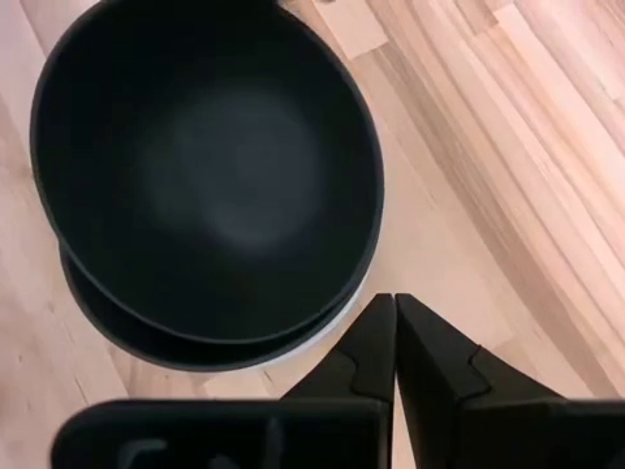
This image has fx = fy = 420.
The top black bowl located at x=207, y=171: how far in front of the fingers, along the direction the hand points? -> 12 centimetres
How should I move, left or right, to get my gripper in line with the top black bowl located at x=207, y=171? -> Left
